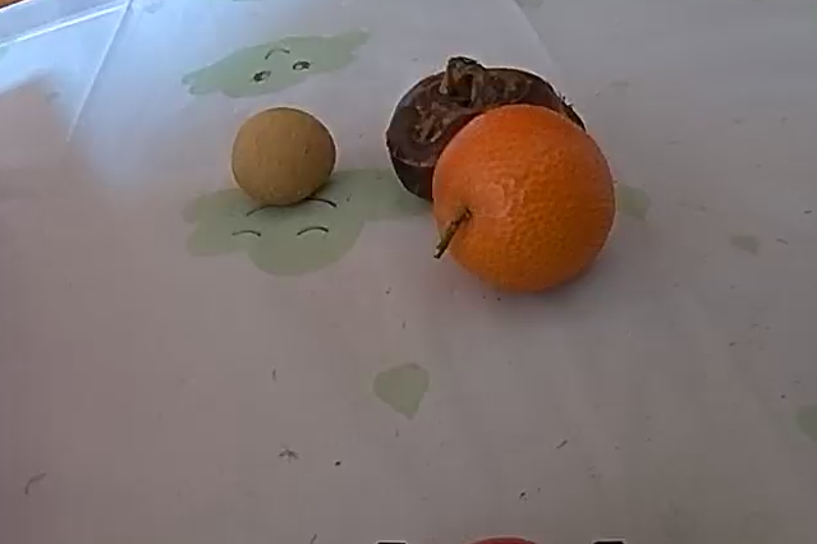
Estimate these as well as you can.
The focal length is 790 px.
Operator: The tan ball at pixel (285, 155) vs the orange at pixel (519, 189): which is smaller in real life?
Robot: tan ball
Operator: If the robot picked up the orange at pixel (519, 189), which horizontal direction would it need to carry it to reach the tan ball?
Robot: left
